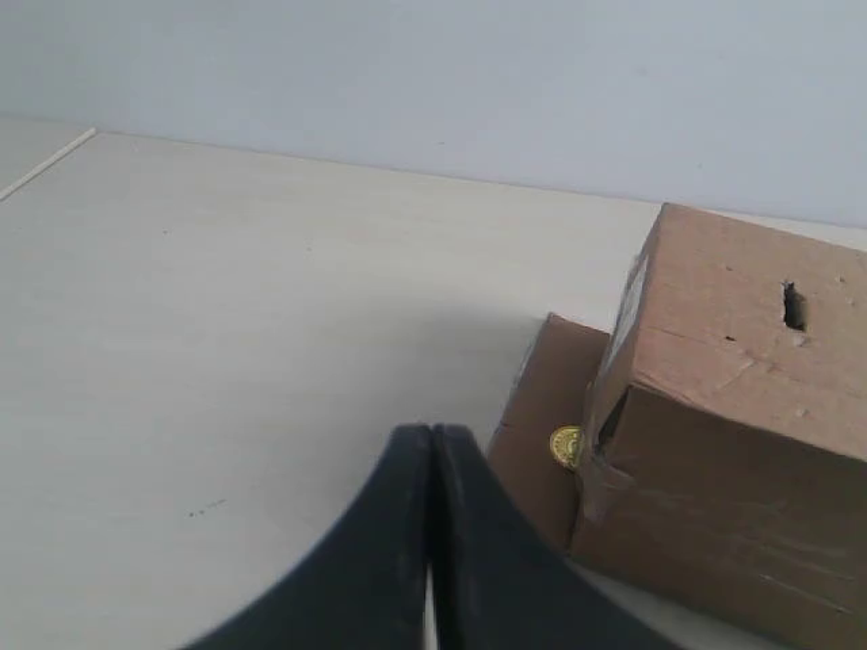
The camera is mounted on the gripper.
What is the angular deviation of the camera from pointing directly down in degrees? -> 54°.
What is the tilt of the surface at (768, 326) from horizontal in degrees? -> 0°.
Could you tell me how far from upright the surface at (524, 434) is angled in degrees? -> 87°.
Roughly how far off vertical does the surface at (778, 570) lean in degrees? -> 0°.
